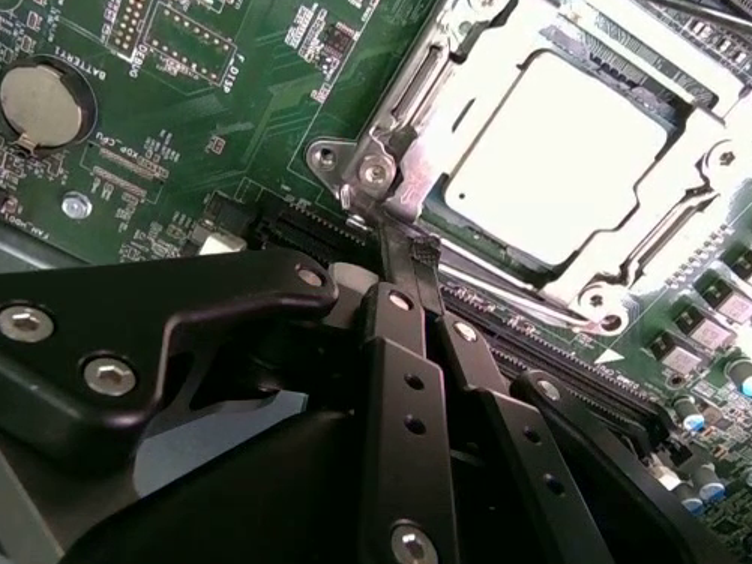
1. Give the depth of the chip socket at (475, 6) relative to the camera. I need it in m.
0.13m
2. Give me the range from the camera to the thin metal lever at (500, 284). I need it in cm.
17cm
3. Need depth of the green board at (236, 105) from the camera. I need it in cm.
15cm
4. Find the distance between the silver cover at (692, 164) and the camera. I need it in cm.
14cm
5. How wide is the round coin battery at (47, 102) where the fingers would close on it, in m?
0.02m
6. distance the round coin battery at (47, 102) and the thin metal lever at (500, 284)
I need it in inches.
5in
